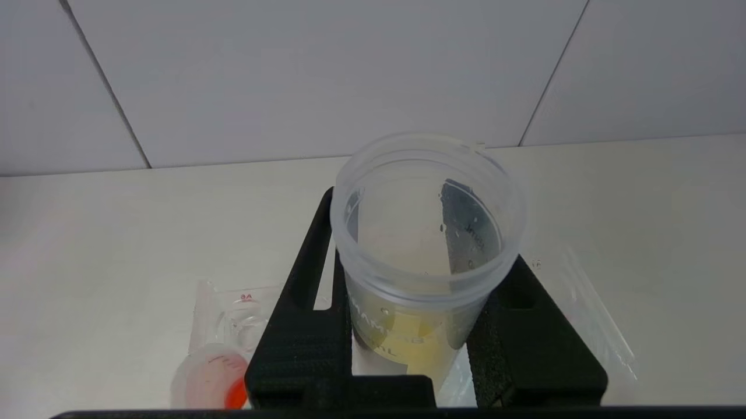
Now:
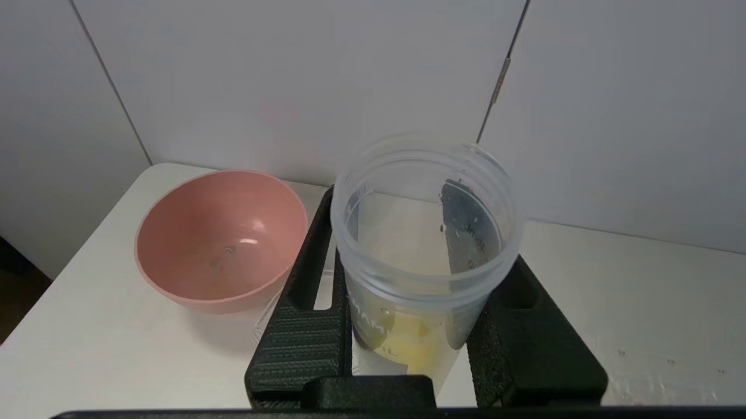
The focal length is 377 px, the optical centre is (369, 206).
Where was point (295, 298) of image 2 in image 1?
on the gripper
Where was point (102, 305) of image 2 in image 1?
out of view
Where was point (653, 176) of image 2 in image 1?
[326, 73]
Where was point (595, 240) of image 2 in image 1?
[317, 167]
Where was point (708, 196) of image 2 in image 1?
[398, 87]
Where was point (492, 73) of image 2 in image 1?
out of view
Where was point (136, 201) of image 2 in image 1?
out of view
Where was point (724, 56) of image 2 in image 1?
out of view
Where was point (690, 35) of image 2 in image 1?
out of view
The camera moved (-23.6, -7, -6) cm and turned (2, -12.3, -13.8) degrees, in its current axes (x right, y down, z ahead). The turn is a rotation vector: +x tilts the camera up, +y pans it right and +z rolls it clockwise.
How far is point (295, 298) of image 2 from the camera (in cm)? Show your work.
Same point in image 1: it moves with the camera, so can't triangulate
Depth by eye ≈ 8.1 cm
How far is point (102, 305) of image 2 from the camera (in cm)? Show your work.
Same point in image 1: out of view, so can't triangulate
Depth by eye ≈ 37.1 cm
